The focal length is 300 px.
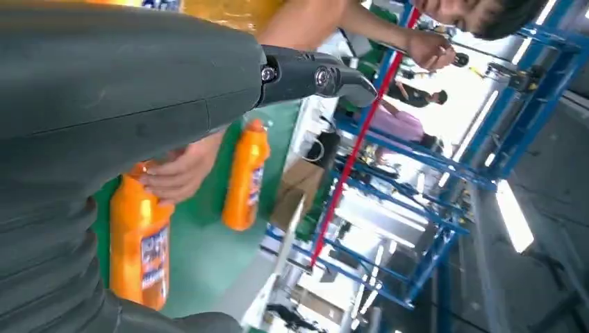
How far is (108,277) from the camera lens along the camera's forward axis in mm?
457

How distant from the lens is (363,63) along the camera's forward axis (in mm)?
2373

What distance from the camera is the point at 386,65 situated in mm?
2359

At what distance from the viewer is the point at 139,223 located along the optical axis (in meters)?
0.394

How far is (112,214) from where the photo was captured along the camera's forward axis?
1.294 ft
